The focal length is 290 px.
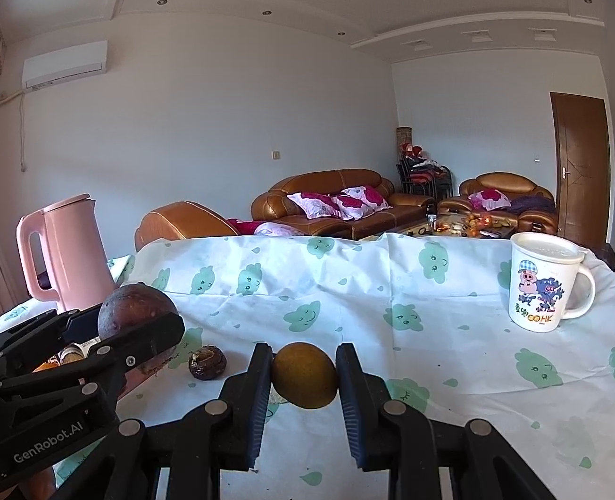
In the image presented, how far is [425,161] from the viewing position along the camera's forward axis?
12.729 ft

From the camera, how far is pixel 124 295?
131mm

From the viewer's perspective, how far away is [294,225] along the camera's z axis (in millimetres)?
2306

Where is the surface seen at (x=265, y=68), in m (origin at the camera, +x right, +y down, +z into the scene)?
(-0.456, -2.056, 2.779)

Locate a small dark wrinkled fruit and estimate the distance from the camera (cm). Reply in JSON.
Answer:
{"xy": [207, 363], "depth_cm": 24.7}

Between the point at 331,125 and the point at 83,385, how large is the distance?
383.6cm

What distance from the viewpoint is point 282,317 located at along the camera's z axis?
35.8 centimetres

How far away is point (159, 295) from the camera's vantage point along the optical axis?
0.145m

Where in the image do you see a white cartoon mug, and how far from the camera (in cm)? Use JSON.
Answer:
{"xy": [544, 287], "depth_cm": 23.1}

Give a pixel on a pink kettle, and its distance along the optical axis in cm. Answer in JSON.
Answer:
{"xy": [67, 259], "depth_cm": 39.4}

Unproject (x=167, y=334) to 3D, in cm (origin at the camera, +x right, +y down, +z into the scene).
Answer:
(-7.0, 4.1, 12.7)

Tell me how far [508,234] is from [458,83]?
118.56 inches

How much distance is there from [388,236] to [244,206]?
259.6 cm

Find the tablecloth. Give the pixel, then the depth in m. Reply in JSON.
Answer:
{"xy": [393, 292], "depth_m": 0.387}

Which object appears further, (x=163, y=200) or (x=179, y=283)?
(x=163, y=200)

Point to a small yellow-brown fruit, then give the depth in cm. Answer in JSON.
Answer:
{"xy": [305, 382], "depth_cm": 10.1}

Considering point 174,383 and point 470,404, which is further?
point 174,383

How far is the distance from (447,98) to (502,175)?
1.486 m

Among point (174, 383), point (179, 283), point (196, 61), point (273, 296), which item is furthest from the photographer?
point (196, 61)

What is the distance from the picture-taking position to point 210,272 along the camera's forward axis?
1.591 ft

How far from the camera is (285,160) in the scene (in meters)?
3.122

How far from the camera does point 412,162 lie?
13.016ft
